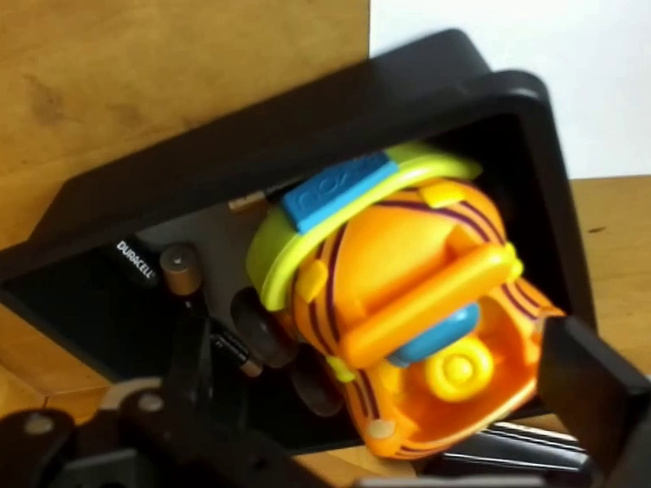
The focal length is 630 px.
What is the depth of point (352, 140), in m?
0.149
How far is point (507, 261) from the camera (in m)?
0.156
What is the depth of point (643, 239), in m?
0.250
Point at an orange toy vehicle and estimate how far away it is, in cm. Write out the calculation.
Pixel: (384, 266)
Endpoints: (316, 348), (506, 241)
Apparent span = sqrt((506 - 316)**2 + (348 - 241)**2) = 218 px
Actual span ~ 5.8 cm
Distance = focal length * actual span / apparent span = 630 * 5.8 / 218 = 16.8 cm
